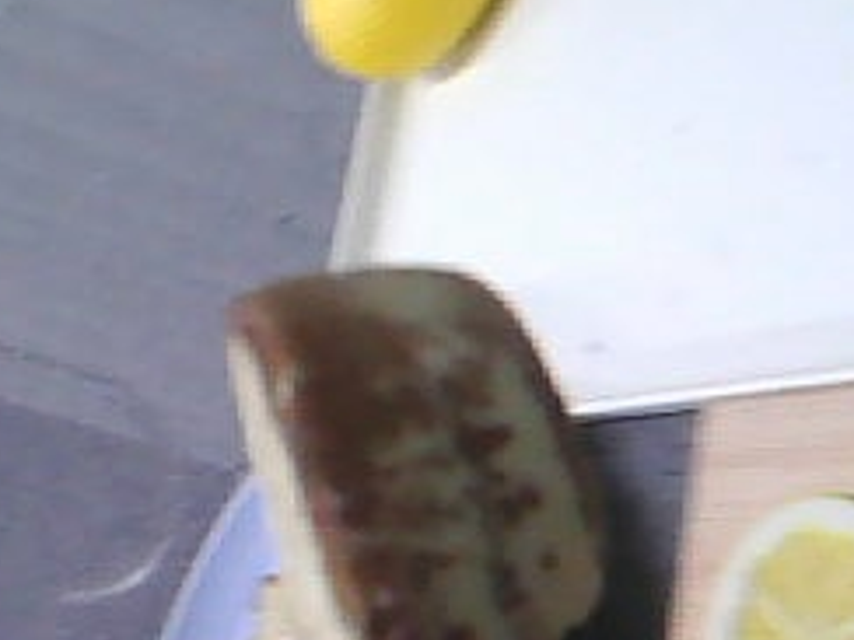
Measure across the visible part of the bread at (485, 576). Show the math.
True span ≈ 2.0 cm
Edges: (290, 622), (601, 550)
Apparent span = √((601 - 290)² + (622 - 550)²) = 319 px
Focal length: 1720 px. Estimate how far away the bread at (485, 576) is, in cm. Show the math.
Depth = focal length × true span / apparent span = 1720 × 2.0 / 319 = 10.8 cm
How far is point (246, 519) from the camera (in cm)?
52.1
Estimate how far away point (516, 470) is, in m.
0.106
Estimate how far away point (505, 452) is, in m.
0.106
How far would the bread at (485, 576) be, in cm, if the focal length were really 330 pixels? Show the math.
Depth = focal length × true span / apparent span = 330 × 2.0 / 319 = 2.1 cm
